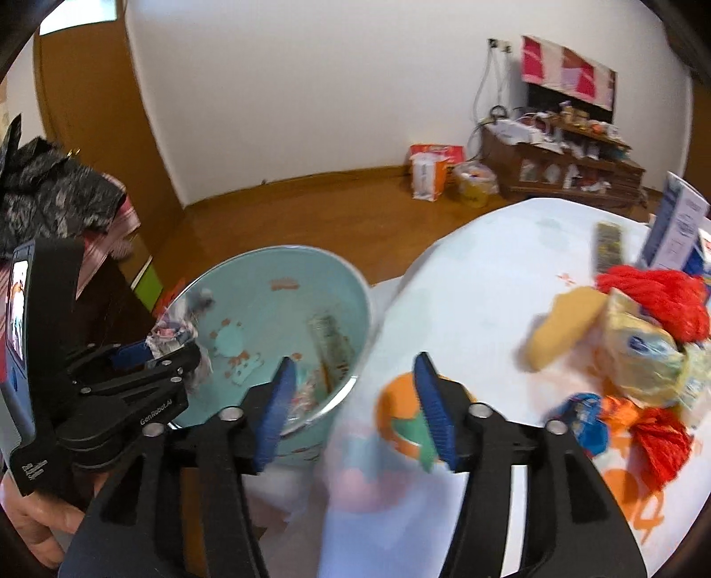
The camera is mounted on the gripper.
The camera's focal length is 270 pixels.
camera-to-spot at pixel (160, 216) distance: 162cm
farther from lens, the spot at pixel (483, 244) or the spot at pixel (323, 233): the spot at pixel (323, 233)
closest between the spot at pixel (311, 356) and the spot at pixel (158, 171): the spot at pixel (311, 356)
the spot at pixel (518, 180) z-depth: 136cm
